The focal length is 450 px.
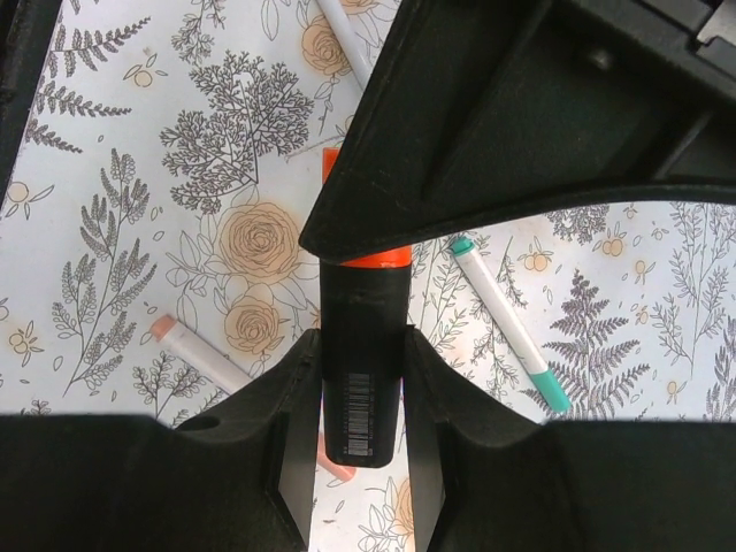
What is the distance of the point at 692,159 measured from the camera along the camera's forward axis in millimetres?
91

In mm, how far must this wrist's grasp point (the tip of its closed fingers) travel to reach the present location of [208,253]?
105

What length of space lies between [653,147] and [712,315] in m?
0.294

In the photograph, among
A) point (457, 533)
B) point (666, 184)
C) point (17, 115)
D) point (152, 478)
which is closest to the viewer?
point (152, 478)

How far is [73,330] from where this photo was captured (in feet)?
0.651

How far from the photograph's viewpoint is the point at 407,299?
139 millimetres

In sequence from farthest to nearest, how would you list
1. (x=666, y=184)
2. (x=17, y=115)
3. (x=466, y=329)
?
1. (x=466, y=329)
2. (x=17, y=115)
3. (x=666, y=184)

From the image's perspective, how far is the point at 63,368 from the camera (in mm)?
198

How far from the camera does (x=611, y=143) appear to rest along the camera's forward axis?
9.7 cm

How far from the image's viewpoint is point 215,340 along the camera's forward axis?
217 mm

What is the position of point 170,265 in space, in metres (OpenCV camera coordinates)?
(-0.092, -0.007, 0.210)

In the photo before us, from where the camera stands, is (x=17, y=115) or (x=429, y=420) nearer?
(x=429, y=420)

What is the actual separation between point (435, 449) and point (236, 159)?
0.187 meters

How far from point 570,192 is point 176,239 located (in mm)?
175

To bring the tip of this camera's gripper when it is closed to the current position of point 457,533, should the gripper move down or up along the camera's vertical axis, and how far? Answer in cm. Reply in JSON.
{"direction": "down", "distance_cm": 1.7}

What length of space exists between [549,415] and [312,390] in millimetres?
219

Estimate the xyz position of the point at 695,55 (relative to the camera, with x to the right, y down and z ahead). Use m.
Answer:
(0.058, -0.040, 0.080)

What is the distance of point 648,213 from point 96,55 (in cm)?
32.7

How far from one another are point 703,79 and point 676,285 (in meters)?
0.276

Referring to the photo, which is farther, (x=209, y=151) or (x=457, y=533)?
(x=209, y=151)

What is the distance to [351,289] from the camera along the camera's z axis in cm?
13.1

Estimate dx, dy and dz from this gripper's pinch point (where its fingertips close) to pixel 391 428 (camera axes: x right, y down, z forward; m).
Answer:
(0.009, 0.030, 0.001)

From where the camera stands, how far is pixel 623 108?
9.4 cm

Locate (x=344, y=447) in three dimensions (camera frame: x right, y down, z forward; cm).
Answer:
(-0.8, 5.6, 15.2)

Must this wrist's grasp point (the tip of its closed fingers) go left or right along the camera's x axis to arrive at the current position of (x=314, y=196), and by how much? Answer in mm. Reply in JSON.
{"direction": "left", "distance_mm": 26}

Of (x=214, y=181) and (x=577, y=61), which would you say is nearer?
(x=577, y=61)

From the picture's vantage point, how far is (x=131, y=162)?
204 mm
